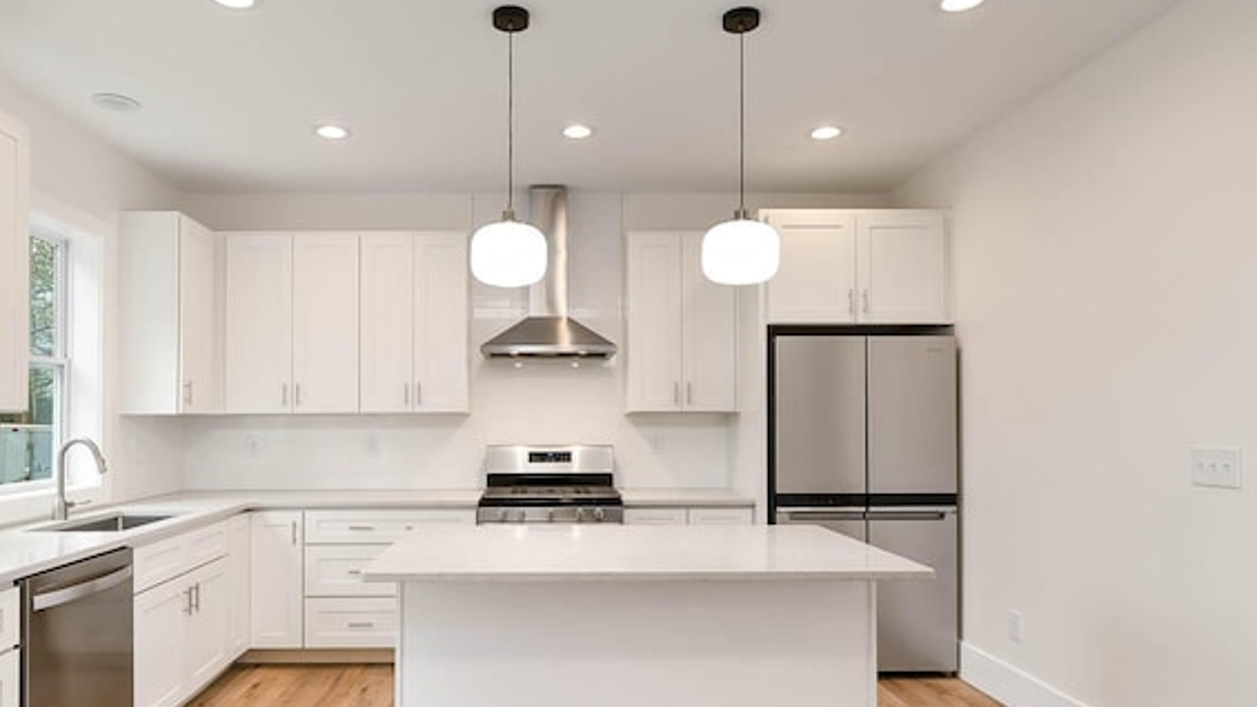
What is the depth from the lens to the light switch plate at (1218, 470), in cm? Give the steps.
Edges: (1190, 467), (1240, 467)
Actual span parallel to the image plane ≈ 15.7 cm
Span in the image = 1240 - 1190 = 50 px
Focal length ≈ 760 px
Depth = focal length · actual span / span in the image = 760 · 15.7 / 50 = 238.6 cm
